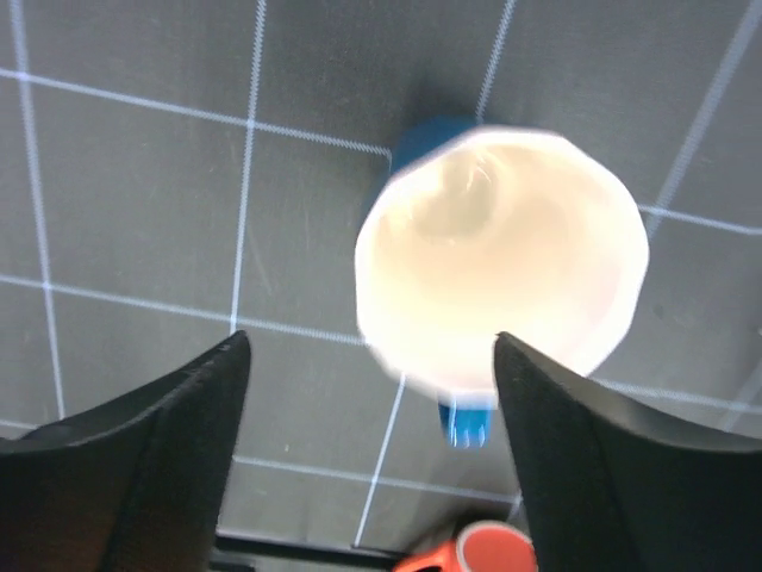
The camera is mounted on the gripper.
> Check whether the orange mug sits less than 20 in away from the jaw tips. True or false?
true
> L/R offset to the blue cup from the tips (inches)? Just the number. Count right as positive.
1.3
